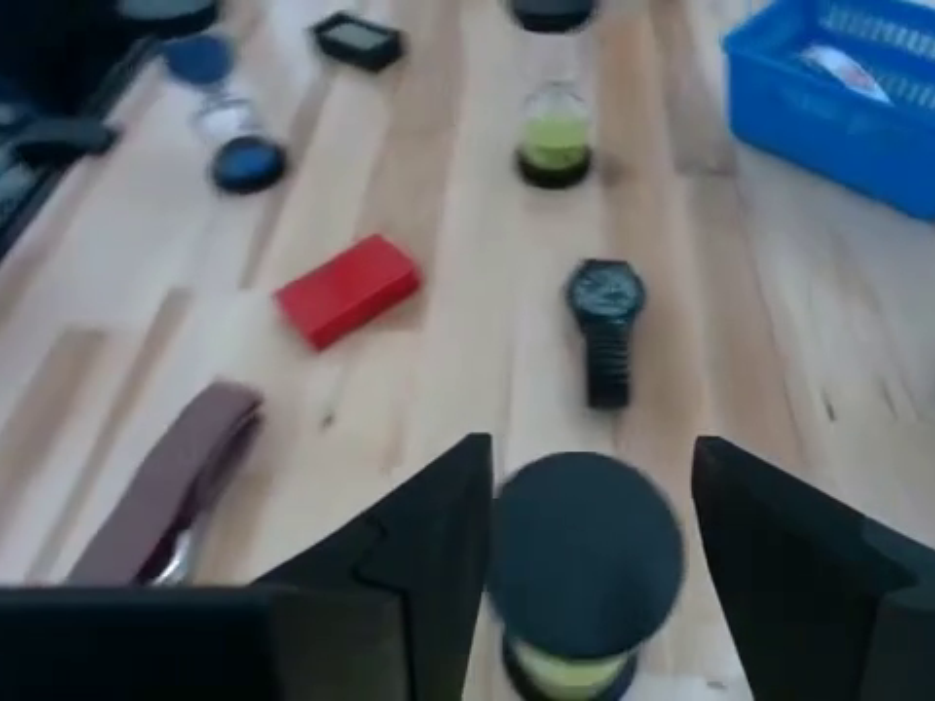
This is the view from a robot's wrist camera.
Could you work out how far sideways the hand has to go to line up with the brown strap at column 166, row 485? A rough figure will do. Write numbers in words.
Answer: left: fifteen centimetres
need to line the fingers up with the black watch at column 604, row 320, which way, left or right?
Answer: right
The green-sand hourglass at column 558, row 143 or the red block at column 347, row 289: which one is nearer the fingertips?
Answer: the red block
